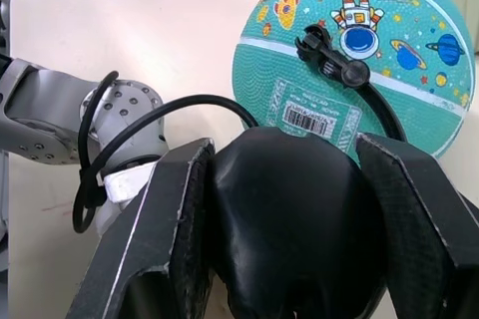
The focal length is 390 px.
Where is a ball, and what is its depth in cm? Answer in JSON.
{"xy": [387, 18], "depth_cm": 22.2}
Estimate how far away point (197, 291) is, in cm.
6.8
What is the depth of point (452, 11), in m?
0.24
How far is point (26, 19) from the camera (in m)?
0.52
